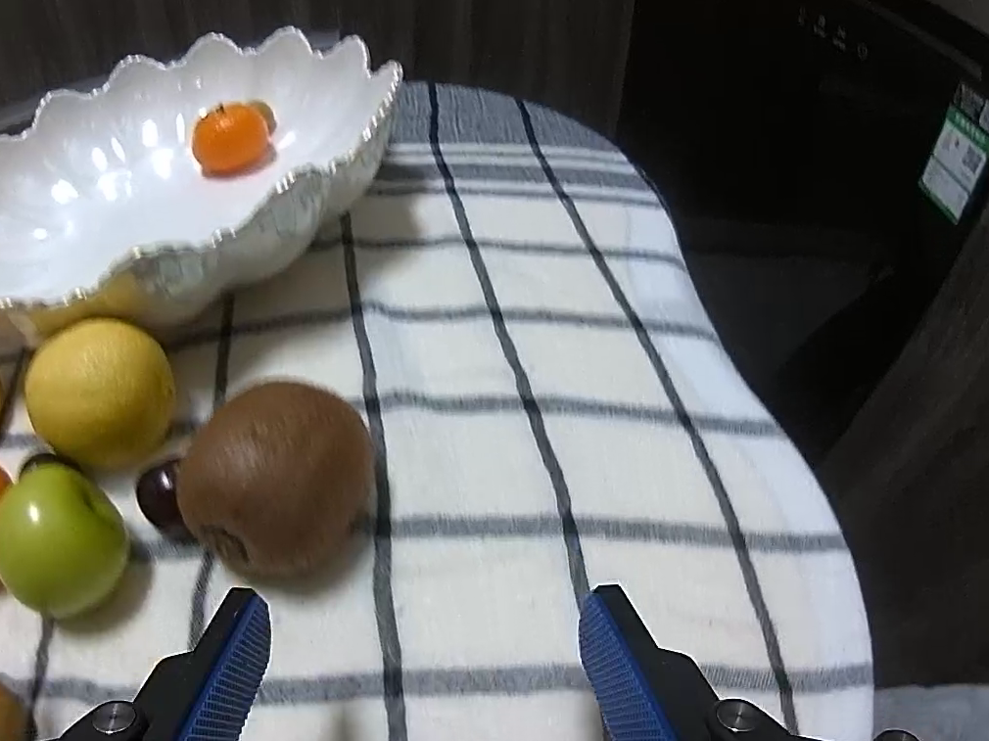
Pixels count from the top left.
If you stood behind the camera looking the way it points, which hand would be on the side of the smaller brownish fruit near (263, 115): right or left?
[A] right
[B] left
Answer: B
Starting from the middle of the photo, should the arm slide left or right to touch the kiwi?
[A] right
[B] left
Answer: B
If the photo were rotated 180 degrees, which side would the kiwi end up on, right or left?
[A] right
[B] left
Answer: A
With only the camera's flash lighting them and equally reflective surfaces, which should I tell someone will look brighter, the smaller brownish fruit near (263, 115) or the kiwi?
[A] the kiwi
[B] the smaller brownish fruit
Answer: A
